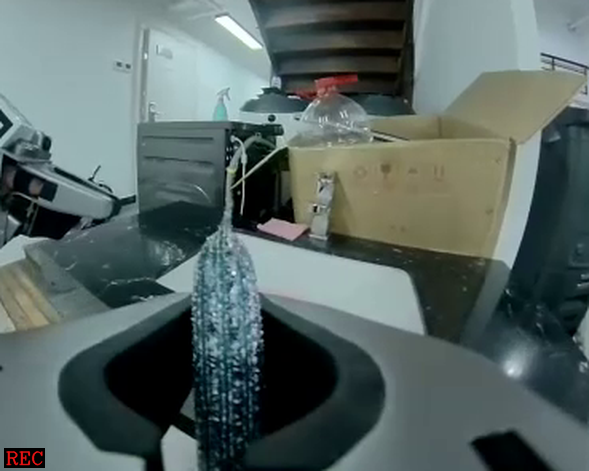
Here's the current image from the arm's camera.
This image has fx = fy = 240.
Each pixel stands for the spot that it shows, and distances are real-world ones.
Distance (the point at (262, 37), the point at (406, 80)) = 146 centimetres
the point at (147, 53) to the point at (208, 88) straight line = 118 centimetres
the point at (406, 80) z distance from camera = 205 centimetres
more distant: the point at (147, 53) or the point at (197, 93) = The point at (197, 93)
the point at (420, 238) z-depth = 63 centimetres
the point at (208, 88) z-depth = 289 centimetres
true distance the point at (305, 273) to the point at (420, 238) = 33 centimetres
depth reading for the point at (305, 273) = 51 centimetres
